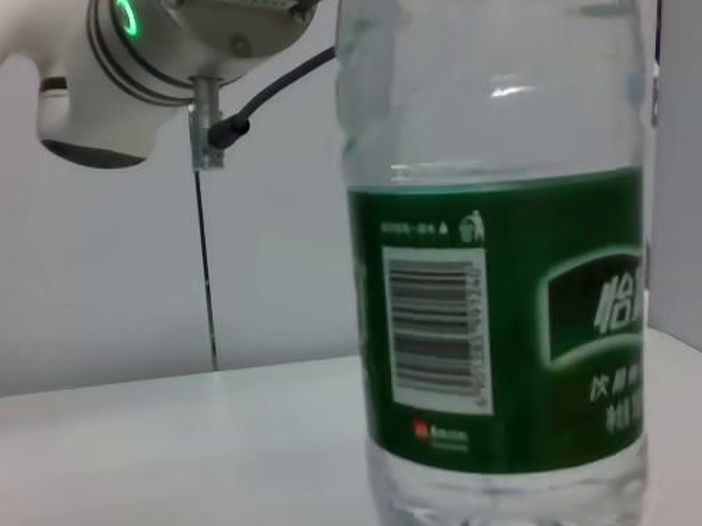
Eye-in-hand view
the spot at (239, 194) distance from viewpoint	71.2 cm
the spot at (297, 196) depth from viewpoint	72.1 cm
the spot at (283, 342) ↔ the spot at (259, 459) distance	19.4 cm
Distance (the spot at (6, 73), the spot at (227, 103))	16.6 cm
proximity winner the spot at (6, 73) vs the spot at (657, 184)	the spot at (6, 73)
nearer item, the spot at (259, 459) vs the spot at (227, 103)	the spot at (259, 459)
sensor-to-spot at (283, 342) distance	74.8 cm
